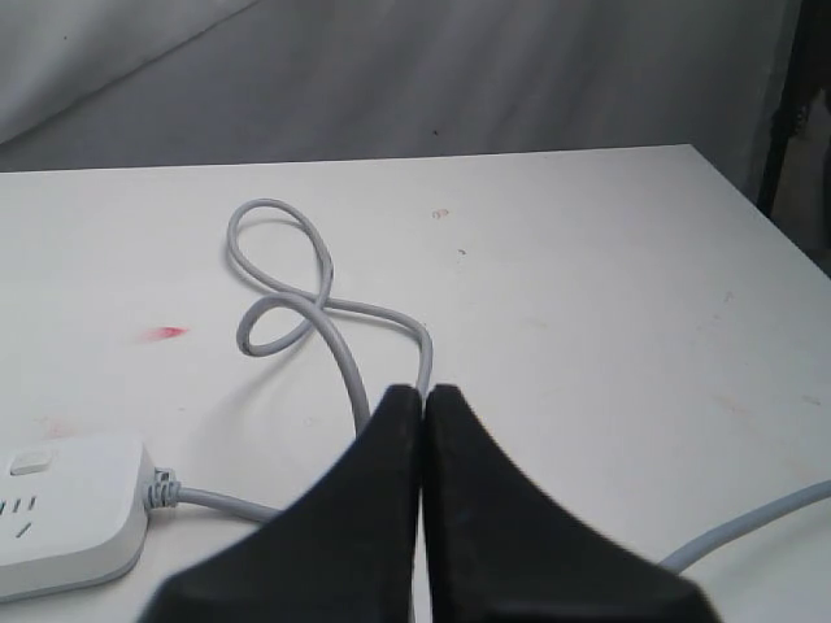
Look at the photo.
Distance-wise, which is closer to the fingertips: the switch or the power strip? Reply in plain English.
The power strip is closer.
